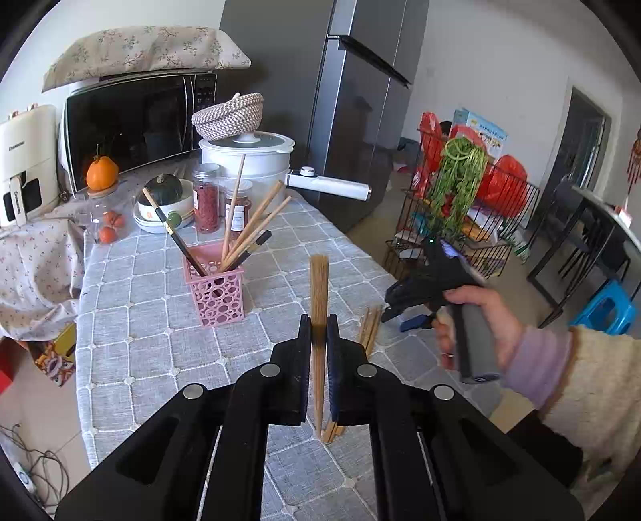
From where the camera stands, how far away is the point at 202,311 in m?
0.31

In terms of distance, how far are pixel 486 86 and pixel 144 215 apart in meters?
3.02

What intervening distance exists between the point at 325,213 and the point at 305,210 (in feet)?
0.73

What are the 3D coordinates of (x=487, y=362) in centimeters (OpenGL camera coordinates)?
(14.9, -8.9, -17.0)

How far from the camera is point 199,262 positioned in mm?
334

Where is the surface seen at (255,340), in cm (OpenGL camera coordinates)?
(-9.3, -11.3, -33.5)

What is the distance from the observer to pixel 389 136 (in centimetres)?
108.9

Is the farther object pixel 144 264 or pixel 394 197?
pixel 394 197

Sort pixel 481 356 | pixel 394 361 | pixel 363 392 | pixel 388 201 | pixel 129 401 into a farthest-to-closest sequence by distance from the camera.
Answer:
pixel 388 201, pixel 394 361, pixel 129 401, pixel 481 356, pixel 363 392

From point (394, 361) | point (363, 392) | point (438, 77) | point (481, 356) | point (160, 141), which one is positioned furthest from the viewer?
point (438, 77)

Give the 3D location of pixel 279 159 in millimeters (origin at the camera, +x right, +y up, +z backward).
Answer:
(-91, 229, -515)

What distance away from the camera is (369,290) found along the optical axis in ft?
1.49

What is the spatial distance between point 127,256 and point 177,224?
136 mm

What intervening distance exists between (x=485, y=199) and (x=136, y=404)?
0.73 m

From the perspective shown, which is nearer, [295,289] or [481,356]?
[481,356]

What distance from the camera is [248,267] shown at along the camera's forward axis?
0.46 m

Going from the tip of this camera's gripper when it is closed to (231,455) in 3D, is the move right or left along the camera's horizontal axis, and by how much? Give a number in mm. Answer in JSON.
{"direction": "left", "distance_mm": 21}

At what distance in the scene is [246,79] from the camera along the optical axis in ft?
2.25

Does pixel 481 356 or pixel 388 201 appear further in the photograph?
pixel 388 201

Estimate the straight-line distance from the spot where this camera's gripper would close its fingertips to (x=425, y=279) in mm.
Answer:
190

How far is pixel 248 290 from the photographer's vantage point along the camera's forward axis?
409 mm

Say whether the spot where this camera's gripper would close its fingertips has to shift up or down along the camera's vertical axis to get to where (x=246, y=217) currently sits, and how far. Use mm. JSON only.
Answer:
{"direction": "up", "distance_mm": 127}

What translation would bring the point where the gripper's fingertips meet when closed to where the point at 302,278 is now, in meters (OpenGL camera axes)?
(-0.032, 0.004, -0.325)

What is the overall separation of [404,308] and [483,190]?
13.20 inches

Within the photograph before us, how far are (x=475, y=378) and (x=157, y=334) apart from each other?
1.341 ft

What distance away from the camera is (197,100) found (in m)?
0.53

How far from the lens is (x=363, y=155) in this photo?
3.044ft
